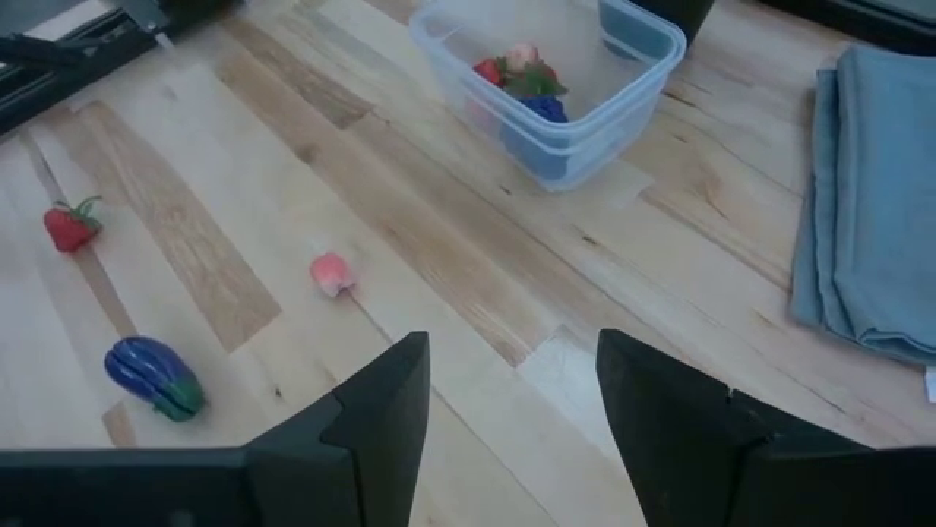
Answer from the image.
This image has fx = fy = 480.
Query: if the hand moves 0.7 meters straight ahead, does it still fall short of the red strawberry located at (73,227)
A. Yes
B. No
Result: B. No
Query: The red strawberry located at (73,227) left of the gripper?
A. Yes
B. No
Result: A. Yes
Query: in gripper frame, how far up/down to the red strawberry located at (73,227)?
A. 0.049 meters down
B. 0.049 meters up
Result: A. 0.049 meters down
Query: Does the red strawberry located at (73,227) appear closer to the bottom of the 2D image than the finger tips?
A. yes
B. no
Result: B. no
